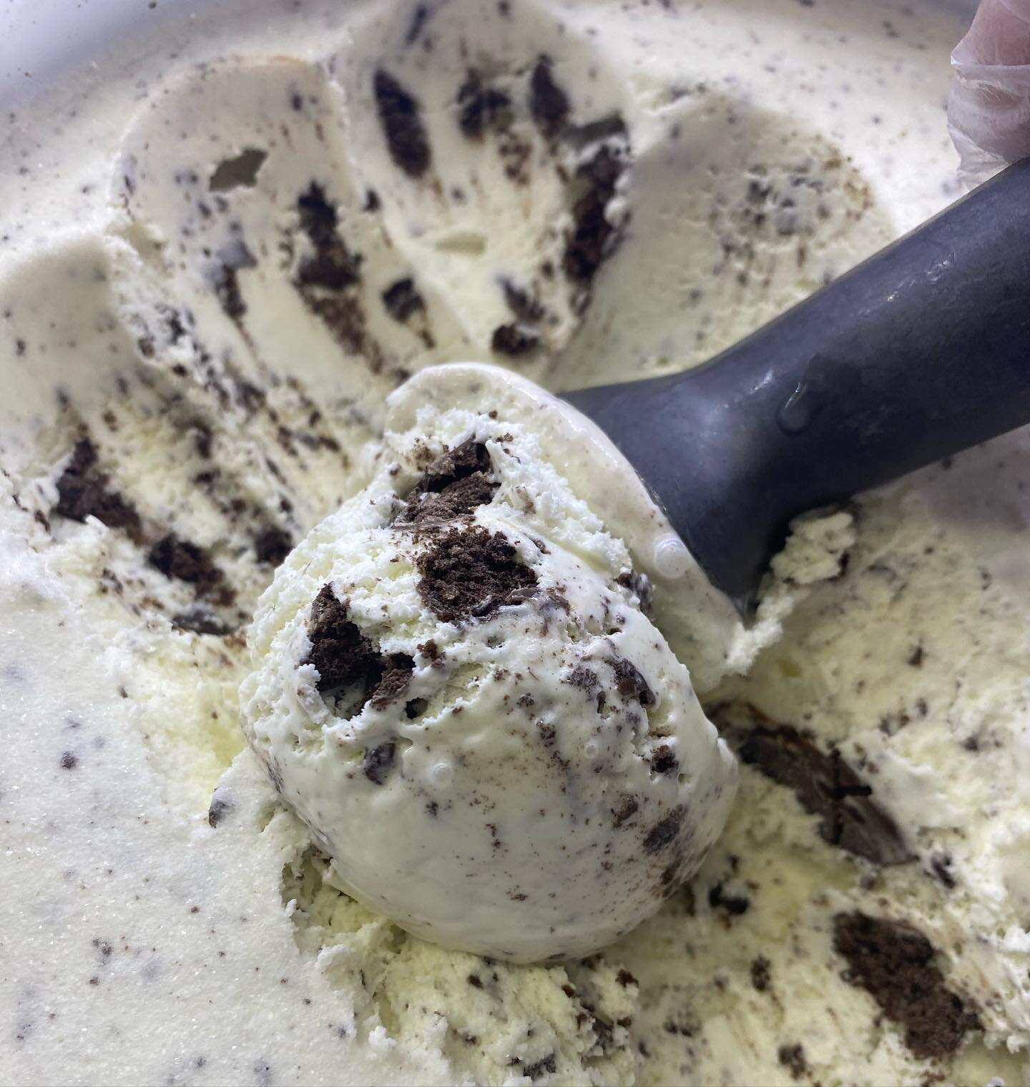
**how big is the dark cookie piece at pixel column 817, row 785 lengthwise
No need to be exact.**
0.03 m

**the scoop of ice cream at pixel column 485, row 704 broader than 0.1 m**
no

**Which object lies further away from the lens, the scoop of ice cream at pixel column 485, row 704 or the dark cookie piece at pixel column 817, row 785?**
the dark cookie piece

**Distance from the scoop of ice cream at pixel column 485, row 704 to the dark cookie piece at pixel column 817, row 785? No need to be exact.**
0.06 m

